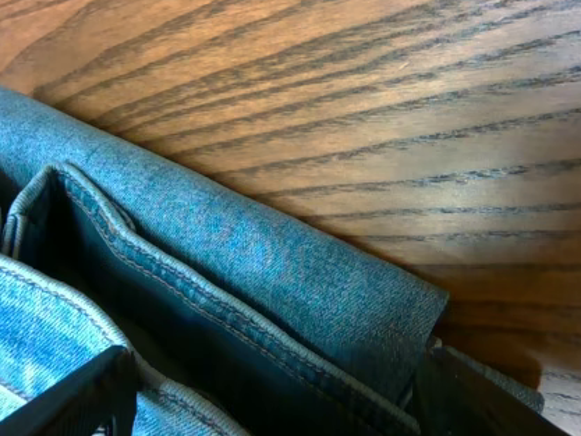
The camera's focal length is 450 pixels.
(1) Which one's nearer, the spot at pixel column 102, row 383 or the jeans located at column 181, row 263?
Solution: The spot at pixel column 102, row 383 is closer to the camera.
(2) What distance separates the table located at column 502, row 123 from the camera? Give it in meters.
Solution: It's roughly 0.105 meters from the lens.
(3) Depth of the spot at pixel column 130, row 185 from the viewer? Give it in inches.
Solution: 5.4 inches.
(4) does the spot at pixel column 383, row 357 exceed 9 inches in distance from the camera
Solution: no
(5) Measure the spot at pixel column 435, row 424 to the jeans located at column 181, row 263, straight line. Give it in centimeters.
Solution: Approximately 7.2 centimeters.
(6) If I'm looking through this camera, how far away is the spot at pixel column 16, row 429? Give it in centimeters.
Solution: It's about 5.9 centimeters away.
